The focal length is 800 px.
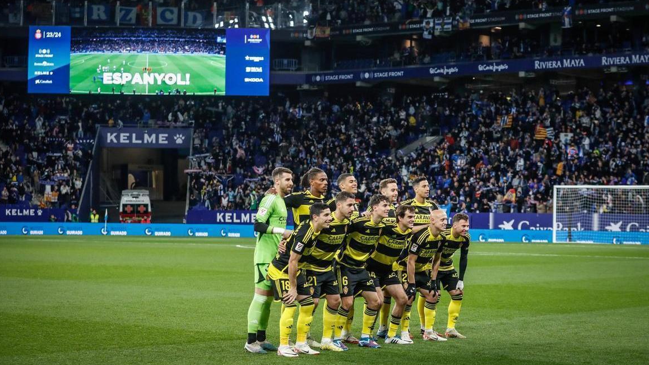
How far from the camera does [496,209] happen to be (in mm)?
37119

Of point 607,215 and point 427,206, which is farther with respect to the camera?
point 607,215

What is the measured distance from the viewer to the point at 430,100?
48.3 m

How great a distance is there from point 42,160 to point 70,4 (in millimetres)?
9126

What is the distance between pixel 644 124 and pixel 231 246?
20.5 metres

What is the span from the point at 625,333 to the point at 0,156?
1611 inches

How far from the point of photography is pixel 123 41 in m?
45.6

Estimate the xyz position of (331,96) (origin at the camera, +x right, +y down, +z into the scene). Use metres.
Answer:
(0.45, -5.54, 51.75)

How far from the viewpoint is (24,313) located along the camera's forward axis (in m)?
12.7

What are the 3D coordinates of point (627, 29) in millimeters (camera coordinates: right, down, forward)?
(16185, -8130, 42713)

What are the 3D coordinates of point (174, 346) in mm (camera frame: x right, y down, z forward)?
(-1845, 2021, 9859)

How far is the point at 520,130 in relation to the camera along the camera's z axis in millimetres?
41276

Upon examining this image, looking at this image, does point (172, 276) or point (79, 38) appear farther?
point (79, 38)

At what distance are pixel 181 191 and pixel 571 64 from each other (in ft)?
90.0

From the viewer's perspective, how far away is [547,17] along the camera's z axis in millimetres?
41529

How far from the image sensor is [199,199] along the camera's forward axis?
146 ft

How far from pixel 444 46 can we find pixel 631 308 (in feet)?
117

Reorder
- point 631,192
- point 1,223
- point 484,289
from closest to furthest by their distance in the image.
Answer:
point 484,289
point 631,192
point 1,223

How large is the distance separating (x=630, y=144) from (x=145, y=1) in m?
29.0

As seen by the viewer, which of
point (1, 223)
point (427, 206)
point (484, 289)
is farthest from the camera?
point (1, 223)

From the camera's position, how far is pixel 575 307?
46.7 feet

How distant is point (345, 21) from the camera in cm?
4857

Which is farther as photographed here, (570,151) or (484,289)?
(570,151)
